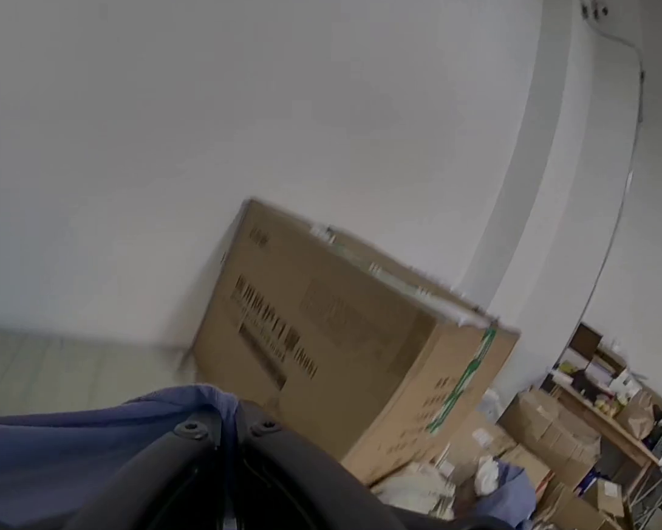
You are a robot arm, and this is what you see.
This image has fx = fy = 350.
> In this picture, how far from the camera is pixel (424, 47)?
1.05 metres
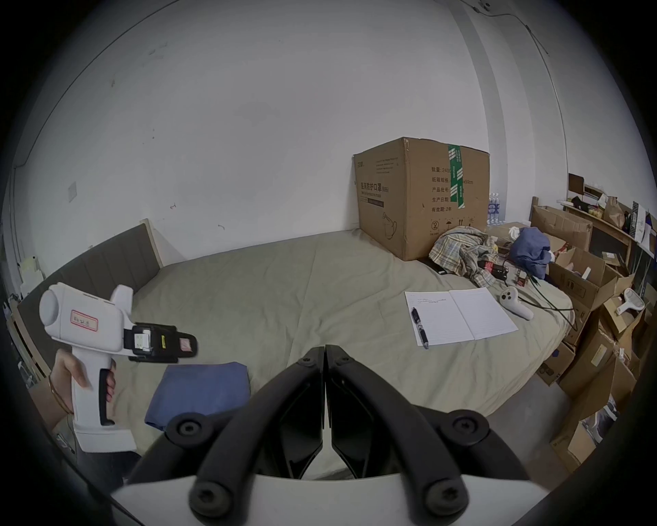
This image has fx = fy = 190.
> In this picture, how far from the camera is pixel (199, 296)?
0.67 metres
